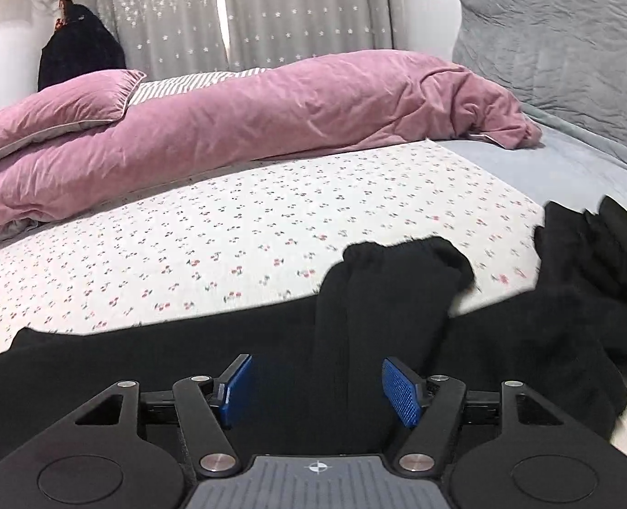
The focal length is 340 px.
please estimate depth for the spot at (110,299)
34 cm.
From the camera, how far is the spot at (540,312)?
20 cm.
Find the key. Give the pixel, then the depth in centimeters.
This photo doesn't show any key.
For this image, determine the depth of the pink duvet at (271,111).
63 cm.
